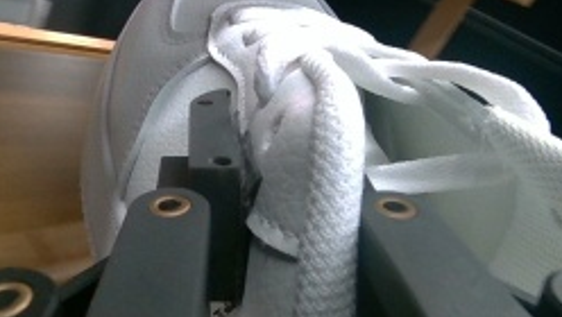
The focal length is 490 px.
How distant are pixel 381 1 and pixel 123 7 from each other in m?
0.956

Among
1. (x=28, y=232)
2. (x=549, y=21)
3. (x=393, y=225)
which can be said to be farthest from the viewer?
(x=549, y=21)

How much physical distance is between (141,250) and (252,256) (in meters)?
0.028

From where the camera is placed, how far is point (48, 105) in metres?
0.278

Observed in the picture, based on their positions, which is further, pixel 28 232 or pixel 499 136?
pixel 28 232

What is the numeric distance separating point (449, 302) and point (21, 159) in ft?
0.727

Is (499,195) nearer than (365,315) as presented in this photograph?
No

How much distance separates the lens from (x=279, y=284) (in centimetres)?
8.3

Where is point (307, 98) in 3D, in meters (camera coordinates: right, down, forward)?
(0.005, -0.011, 0.094)

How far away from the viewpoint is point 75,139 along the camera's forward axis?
263mm

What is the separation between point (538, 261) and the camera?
0.321 feet

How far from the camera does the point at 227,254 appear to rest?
85mm

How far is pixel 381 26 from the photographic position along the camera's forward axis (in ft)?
4.471

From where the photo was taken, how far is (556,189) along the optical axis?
0.094 meters

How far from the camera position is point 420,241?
7.2 centimetres

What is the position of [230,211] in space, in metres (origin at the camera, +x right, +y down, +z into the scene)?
(-0.009, 0.009, 0.084)

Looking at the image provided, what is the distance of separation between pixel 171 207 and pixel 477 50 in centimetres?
128.5

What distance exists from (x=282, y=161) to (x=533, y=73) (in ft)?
4.077

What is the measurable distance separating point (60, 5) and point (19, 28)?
1.763 meters

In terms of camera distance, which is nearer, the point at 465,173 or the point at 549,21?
the point at 465,173

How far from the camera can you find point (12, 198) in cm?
20.2

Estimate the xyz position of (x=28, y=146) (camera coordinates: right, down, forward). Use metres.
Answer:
(-0.129, -0.006, 0.236)

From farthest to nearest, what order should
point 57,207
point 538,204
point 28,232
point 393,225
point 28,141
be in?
point 28,141 > point 57,207 > point 28,232 > point 538,204 > point 393,225
